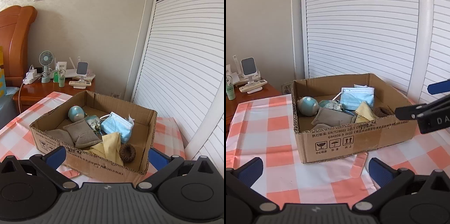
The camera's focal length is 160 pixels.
viewer distance to the checked table located at 278,131: 0.368 meters
the surface at 355,139 depth from viewpoint: 0.290 meters
farther from viewpoint the surface at 258,137 vs the surface at 377,70: the surface at 377,70
distance camera to the surface at 410,70: 0.557 meters
farther one between the surface at 361,88 and the surface at 329,59: the surface at 329,59
the checked table located at 278,131 → the surface at 258,137 length: 0.052 meters
depth reading for the surface at 443,80: 0.436 meters
